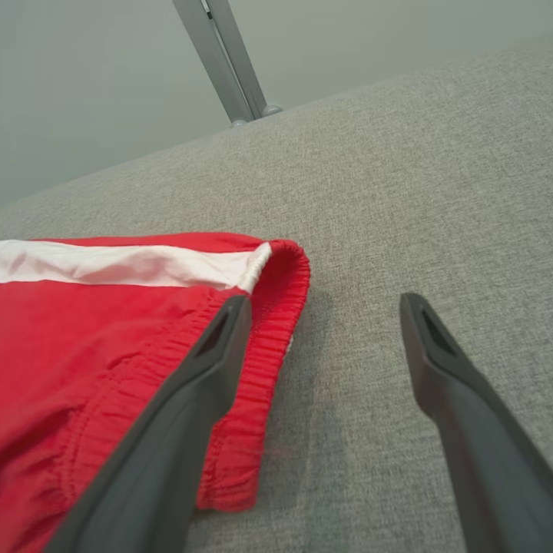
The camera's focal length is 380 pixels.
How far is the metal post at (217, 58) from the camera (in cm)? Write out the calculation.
True span ≈ 6.7 cm
Endpoints: (203, 66), (244, 46)
Span in the image = √((244 − 203)² + (66 − 46)²) = 46 px
Depth = focal length × true span ÷ span in the image = 380 × 6.7 ÷ 46 = 55.3 cm
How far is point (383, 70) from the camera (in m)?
0.574
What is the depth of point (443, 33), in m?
0.539
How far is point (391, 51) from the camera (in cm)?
55.4
